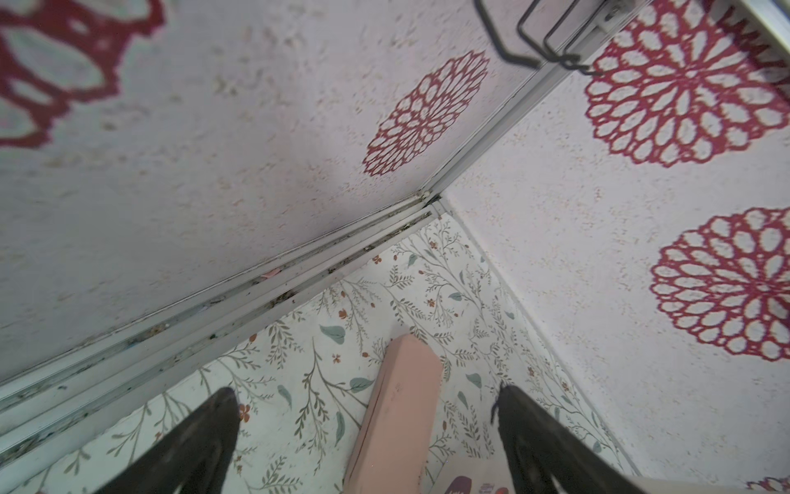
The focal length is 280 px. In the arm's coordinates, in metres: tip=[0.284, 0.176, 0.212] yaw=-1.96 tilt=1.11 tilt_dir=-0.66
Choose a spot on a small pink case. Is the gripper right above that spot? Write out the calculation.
Small pink case: pixel (393, 439)
Where the gripper would land: (256, 426)
Error right in the image ≈ 0.125 m
Error up in the image ≈ -0.010 m
Image right, in the arm's axes = (cos(yaw), sin(yaw)) = (cos(-1.96), sin(-1.96)) = (-0.379, -0.925)
Image up, in the arm's axes = (-sin(yaw), cos(yaw)) = (0.925, -0.379)
Move = error right × image right + error up × image up = 0.125 × (-0.379, -0.925) + (-0.010) × (0.925, -0.379) = (-0.057, -0.112) m
New position = tip + move = (0.284, 0.176) + (-0.057, -0.112) = (0.227, 0.064) m
Distance to move = √((-0.057)² + (-0.112)²) = 0.126 m
Lined up (within 0.02 m)? 0.126 ≥ 0.02, so no
